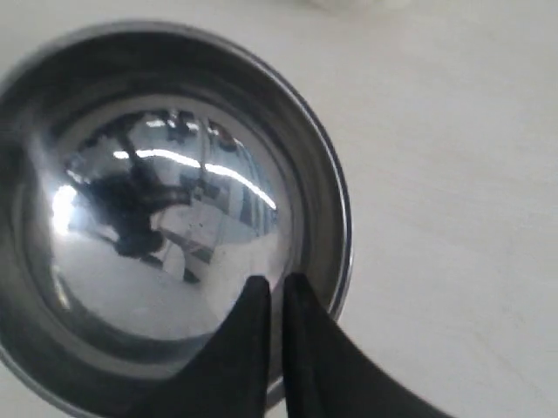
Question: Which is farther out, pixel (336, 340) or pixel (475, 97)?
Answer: pixel (475, 97)

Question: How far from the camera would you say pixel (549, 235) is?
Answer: around 21 centimeters

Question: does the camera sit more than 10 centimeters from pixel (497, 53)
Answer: yep

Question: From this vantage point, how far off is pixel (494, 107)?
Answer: around 23 centimeters

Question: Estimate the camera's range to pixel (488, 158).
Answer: around 22 centimeters

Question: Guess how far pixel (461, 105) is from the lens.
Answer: around 23 centimeters

